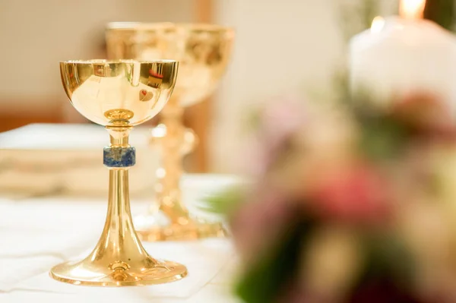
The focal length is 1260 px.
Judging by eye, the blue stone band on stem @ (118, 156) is 1124 millimeters from the camera.
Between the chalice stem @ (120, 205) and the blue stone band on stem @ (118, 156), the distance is 48 millimeters.
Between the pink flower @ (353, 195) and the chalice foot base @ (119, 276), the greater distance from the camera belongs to the chalice foot base.
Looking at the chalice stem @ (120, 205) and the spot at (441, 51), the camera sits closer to the spot at (441, 51).
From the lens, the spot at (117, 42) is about 1401 millimeters away.
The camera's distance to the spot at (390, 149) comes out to 732 millimeters.
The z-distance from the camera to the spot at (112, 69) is 1097 millimeters.
